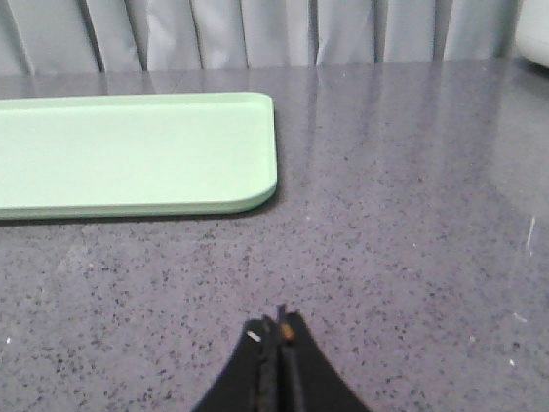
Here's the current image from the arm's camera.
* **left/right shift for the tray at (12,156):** left 9 inches
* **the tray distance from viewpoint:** 16 inches
